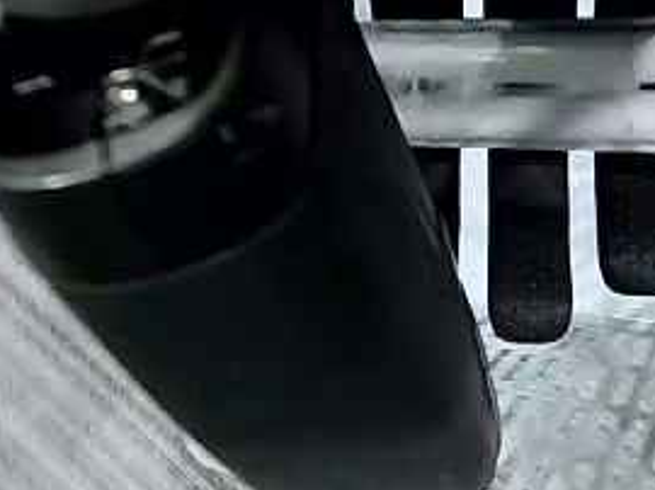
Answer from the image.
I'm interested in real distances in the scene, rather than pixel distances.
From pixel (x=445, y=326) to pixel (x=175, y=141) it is 32 mm.
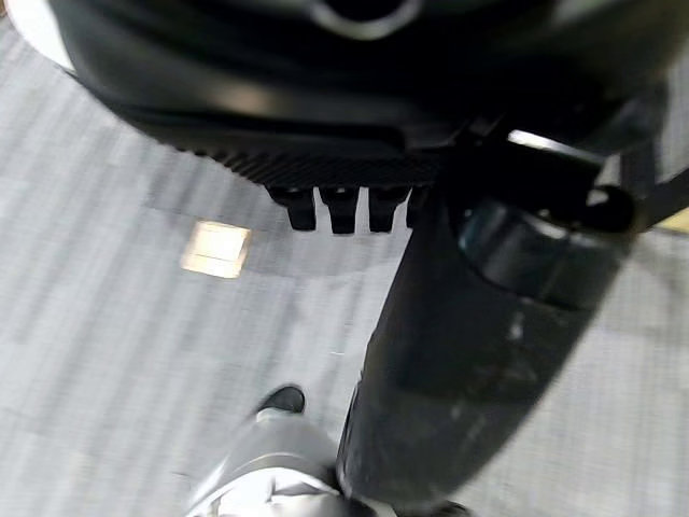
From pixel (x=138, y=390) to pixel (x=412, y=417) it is 687 mm.
